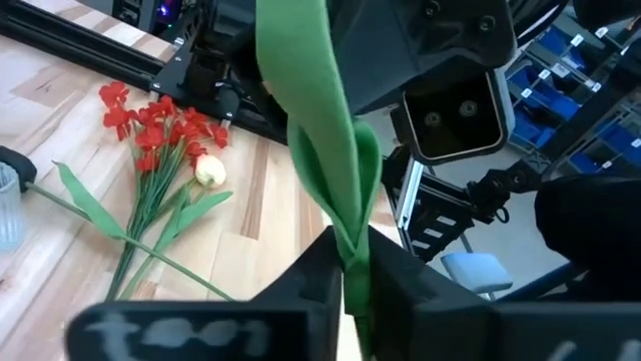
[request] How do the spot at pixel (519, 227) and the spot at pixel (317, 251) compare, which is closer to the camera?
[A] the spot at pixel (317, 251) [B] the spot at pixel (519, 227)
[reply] A
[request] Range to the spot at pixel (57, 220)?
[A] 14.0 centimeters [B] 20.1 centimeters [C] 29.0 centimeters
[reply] C
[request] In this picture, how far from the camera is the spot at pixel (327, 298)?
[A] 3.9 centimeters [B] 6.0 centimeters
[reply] B
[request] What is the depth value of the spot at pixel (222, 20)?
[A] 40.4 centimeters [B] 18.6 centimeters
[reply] A
